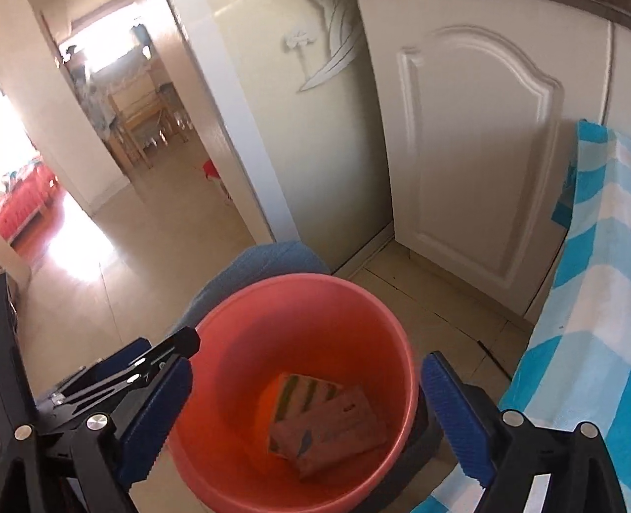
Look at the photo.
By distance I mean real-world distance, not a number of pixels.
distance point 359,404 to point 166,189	1.74 metres
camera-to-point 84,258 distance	1.48 metres
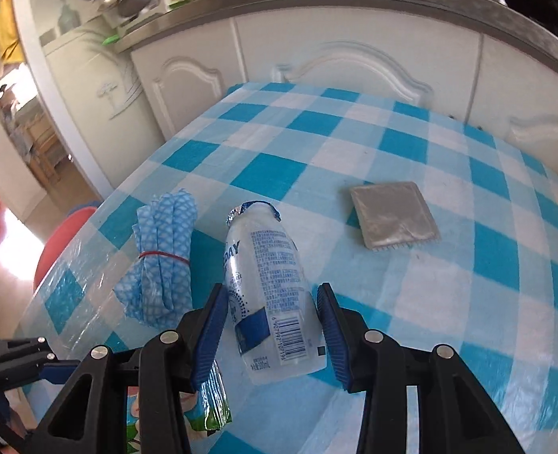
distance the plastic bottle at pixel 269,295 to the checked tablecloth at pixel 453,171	0.24 metres
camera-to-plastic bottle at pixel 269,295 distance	0.10 metres
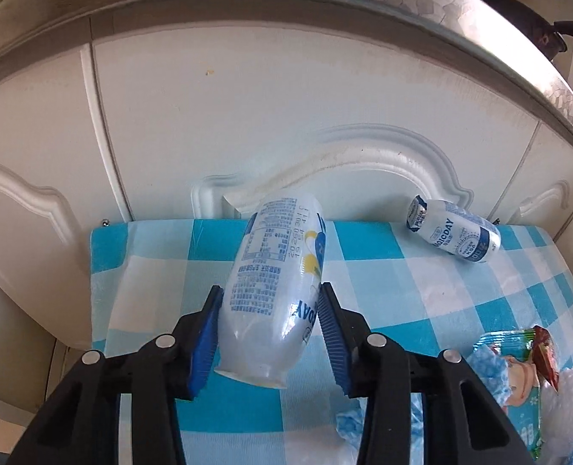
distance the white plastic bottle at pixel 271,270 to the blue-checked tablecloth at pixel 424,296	0.14 metres
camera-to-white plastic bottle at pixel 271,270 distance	0.10 metres
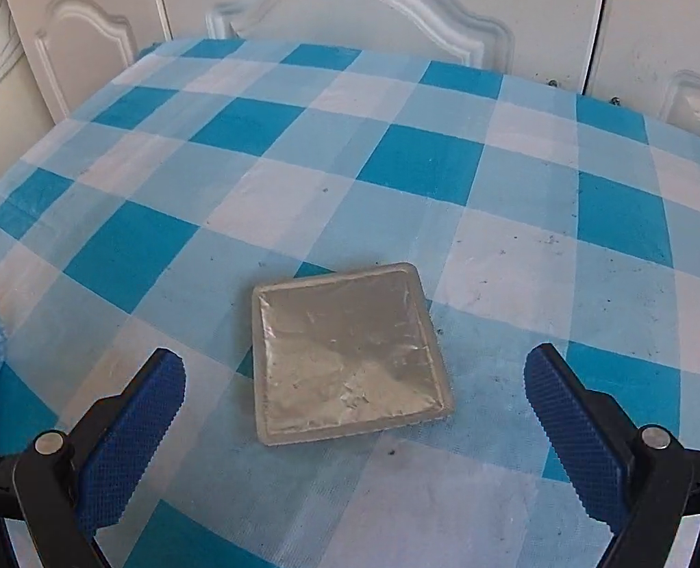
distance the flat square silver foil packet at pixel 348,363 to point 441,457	0.04 metres
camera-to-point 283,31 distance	0.32 metres
